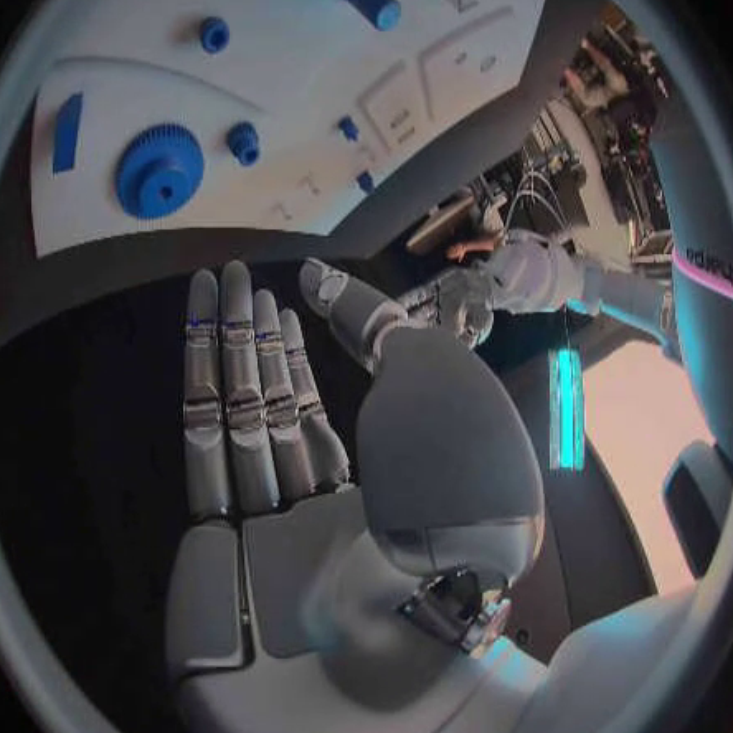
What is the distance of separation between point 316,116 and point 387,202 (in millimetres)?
296

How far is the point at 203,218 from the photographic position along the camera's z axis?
15.3 centimetres

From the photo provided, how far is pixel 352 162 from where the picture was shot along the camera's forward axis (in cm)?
22.6

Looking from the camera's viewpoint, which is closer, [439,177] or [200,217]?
[200,217]

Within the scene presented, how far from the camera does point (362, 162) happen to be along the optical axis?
23.7cm

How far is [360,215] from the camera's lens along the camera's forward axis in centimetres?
39.9

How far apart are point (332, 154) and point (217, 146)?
127 millimetres

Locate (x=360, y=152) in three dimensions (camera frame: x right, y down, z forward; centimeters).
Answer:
(-0.5, -20.2, 21.6)

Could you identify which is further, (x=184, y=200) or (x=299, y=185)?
(x=299, y=185)

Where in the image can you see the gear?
(159, 172)

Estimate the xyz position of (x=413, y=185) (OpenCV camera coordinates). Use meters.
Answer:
(0.099, -0.296, 0.394)

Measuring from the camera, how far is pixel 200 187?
4.87 inches

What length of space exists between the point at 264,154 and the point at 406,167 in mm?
259

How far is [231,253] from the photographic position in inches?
9.78

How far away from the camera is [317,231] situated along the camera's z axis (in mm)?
345

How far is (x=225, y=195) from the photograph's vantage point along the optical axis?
0.15m

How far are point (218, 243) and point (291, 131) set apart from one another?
14.4cm

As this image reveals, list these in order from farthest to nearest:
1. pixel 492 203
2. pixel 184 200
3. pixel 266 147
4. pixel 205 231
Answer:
pixel 492 203 → pixel 205 231 → pixel 266 147 → pixel 184 200
